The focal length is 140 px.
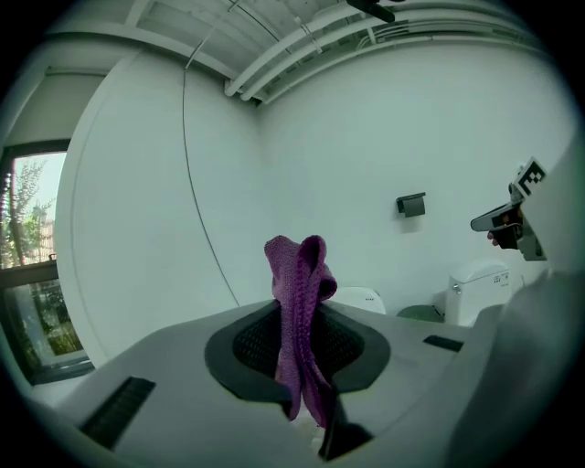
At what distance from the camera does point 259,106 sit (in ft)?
4.397

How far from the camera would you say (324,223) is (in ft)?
3.684

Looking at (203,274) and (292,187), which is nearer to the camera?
(203,274)

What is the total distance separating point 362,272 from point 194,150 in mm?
1531

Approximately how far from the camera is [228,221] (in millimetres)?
904

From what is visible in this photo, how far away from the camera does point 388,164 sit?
802mm

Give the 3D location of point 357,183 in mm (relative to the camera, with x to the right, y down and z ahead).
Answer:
(483, -368, 942)

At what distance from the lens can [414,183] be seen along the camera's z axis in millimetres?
730

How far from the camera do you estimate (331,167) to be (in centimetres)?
103.0

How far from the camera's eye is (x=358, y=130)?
86.5 centimetres

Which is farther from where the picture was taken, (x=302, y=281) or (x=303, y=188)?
(x=303, y=188)

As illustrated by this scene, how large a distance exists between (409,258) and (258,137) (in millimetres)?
1785

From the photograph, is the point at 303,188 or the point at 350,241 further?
the point at 303,188

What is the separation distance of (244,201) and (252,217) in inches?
5.57

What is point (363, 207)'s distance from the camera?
0.946 metres

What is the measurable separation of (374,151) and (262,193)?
0.987 m

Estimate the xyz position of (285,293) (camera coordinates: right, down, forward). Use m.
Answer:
(-0.006, 0.046, 0.098)
